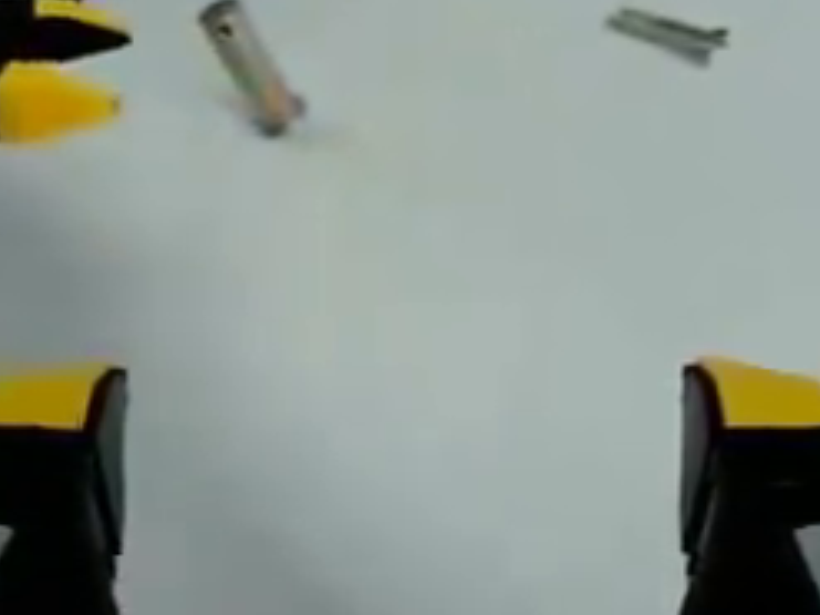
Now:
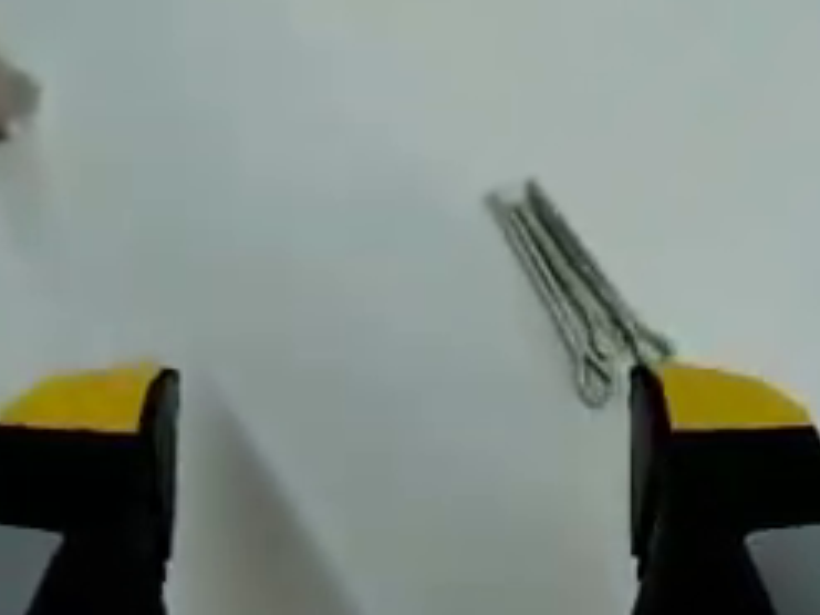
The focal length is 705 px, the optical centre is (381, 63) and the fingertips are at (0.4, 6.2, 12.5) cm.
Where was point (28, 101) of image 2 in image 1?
[300, 111]
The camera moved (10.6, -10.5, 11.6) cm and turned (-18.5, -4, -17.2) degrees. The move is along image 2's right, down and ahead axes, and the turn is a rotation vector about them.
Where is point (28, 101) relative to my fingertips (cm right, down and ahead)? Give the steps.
Same point in image 1: (300, 111)
Lens distortion: too large to triangulate
Estimated depth ≈ 20.0 cm
Right of the camera ≈ -11.0 cm
Down from the camera ≈ 1.2 cm
From the fingertips = (right, down, depth) - fingertips = (-11.0, 1.2, 20.0) - (0.4, 6.2, 12.5) = (-11.4, -5.0, 7.5) cm
Between the fingers? no
